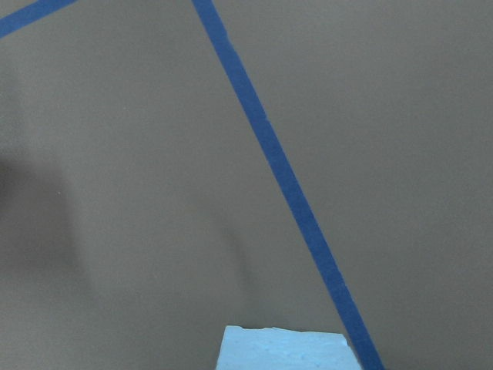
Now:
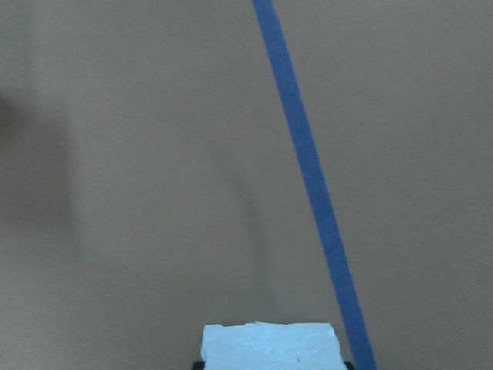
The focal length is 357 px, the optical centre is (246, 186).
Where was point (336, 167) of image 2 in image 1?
[310, 176]
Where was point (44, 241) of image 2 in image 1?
[55, 284]
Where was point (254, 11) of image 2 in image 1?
[214, 47]
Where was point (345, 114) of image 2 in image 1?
[311, 126]
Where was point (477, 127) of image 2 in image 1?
[434, 119]
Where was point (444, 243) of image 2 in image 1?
[422, 231]
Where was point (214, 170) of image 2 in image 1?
[199, 196]
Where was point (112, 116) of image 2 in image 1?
[100, 160]
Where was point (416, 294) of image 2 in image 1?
[403, 282]
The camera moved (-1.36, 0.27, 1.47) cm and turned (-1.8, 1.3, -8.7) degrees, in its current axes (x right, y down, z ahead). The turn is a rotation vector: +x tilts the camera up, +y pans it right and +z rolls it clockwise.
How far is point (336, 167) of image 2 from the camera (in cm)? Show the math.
Same point in image 1: (310, 176)
Lens distortion: small
Corrected for the turn = (310, 176) rotated by (1.8, -1.3, 8.7) degrees = (303, 174)
Shift in x = 303 − 336 = -33 px
Pixels from centre = 303 − 246 = 57 px
Depth = (focal length × move right − pixels from centre × move ahead) ÷ shift = (357 × (-1.36) − 57 × 1.47) ÷ (-33) = (-485.52 − 83.79) ÷ (-33) = -569.31 ÷ (-33) = 17.3 cm
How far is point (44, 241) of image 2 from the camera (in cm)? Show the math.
Same point in image 1: (55, 284)
Lens distortion: small
Corrected for the turn = (55, 284) rotated by (1.8, -1.3, 8.7) degrees = (34, 243)
Shift in x = 34 − 44 = -10 px
Pixels from centre = 34 − 246 = -212 px
Depth = (focal length × move right − pixels from centre × move ahead) ÷ shift = (357 × (-1.36) − (-212) × 1.47) ÷ (-10) = (-485.52 − (-311.64)) ÷ (-10) = -173.88 ÷ (-10) = 17.4 cm
